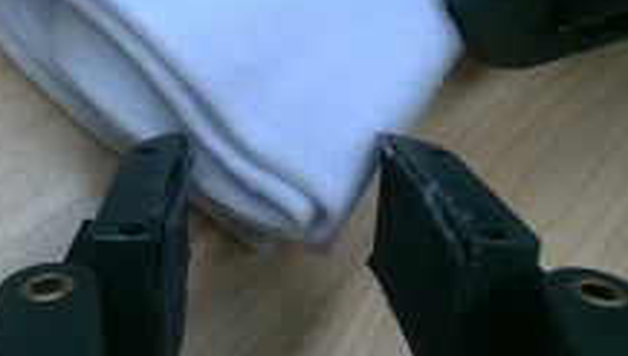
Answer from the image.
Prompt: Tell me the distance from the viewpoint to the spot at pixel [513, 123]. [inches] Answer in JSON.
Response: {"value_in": 6.2}

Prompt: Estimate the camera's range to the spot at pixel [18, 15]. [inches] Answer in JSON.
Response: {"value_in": 3.9}

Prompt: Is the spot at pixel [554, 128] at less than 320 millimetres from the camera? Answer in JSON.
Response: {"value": true}

